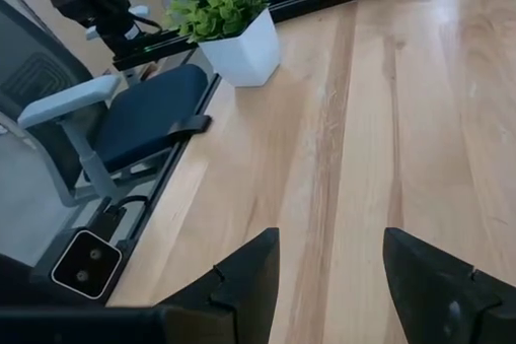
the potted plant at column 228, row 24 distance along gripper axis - 11 inches
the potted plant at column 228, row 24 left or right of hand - Left
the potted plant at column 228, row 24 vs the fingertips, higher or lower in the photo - Higher
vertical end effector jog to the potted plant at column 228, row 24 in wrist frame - Up 4 inches
